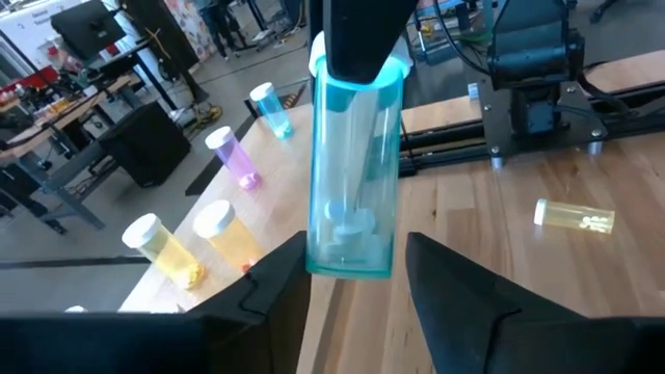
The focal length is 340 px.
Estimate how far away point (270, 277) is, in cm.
7.2
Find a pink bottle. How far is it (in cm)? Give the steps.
Position in the image: (220, 140)
Endpoints: (215, 131), (250, 188)
Size in pixels = √((250 − 215)² + (188 − 131)²) = 67 px
Physical size ≈ 6.6 cm
Depth = focal length × physical size ÷ size in pixels = 340 × 6.6 ÷ 67 = 33.5 cm
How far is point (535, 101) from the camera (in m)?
0.394
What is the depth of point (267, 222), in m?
0.287
